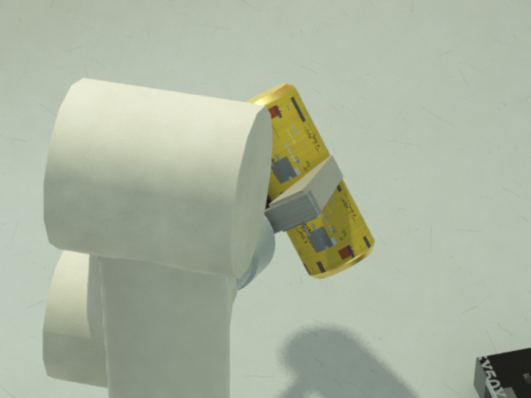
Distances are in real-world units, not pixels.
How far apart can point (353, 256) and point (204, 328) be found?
38.6 centimetres

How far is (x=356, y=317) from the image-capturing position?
5.027 ft

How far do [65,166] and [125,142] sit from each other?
0.03 meters

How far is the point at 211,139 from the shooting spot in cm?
91.6

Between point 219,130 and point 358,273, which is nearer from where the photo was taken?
point 219,130

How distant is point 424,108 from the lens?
5.701ft

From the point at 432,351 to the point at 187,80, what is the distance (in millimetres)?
402

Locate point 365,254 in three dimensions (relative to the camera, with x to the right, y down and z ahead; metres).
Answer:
(0.070, 0.039, 1.370)

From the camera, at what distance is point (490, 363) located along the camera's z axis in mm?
1451

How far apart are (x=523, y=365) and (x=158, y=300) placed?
0.55 m

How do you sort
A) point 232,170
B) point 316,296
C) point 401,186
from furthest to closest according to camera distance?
point 401,186 > point 316,296 > point 232,170

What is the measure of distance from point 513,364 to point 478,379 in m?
0.03

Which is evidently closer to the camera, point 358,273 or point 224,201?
point 224,201

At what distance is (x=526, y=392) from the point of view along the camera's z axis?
142.8 cm

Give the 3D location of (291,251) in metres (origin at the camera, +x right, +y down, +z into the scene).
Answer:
(0.021, 0.043, 1.591)

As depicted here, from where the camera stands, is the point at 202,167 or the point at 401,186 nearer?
the point at 202,167

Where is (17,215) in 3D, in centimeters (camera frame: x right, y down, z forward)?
(-20.7, 1.4, 162.3)

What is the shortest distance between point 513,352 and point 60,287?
1.504 ft

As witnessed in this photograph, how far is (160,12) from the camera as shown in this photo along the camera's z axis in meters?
1.85

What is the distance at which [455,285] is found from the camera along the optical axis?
156.0cm

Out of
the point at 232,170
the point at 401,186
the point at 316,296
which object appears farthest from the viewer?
the point at 401,186

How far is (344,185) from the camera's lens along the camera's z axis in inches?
54.13

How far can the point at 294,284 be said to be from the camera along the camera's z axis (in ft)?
5.12
